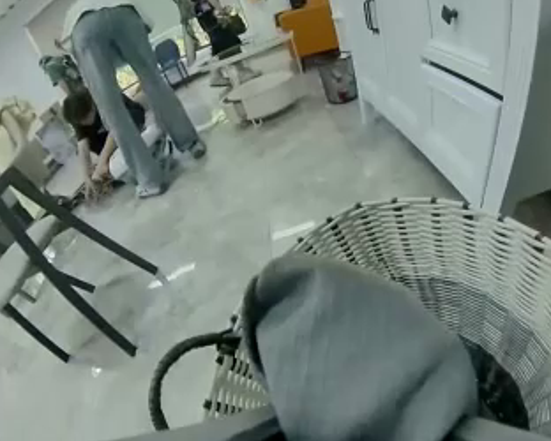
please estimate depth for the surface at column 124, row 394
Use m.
0.745 meters.
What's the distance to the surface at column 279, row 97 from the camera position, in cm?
Close to 170.6 centimeters.
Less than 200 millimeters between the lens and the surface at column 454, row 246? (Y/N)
N
